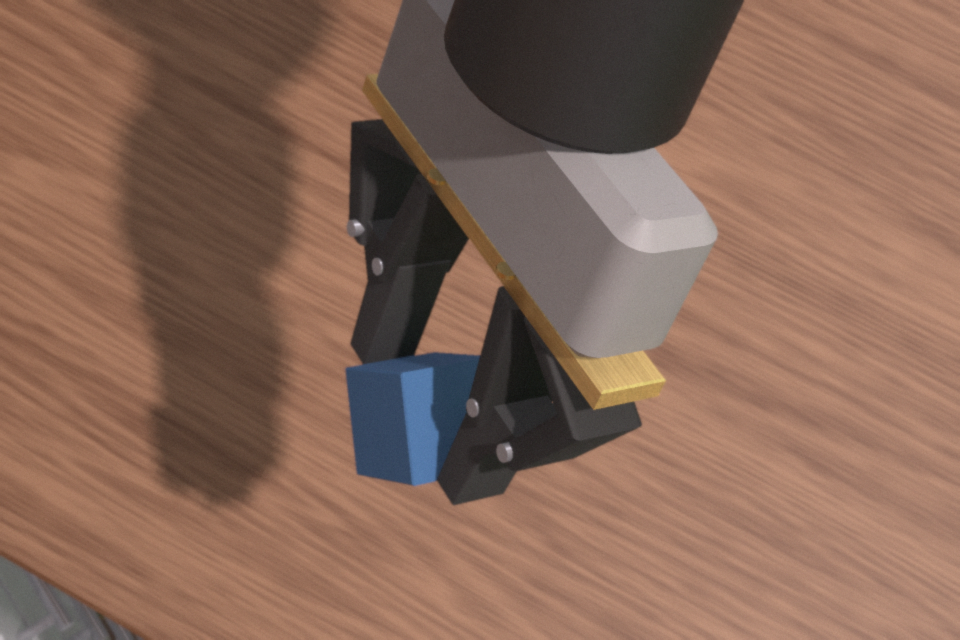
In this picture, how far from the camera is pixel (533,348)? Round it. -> roughly 41 cm
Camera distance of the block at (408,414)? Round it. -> roughly 43 cm
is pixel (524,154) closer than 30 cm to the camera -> no
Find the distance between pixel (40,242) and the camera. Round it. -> roughly 72 cm
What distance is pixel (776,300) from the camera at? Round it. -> roughly 71 cm
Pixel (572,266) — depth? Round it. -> roughly 37 cm
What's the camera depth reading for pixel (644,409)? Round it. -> roughly 70 cm
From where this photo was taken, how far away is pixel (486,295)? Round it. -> roughly 71 cm
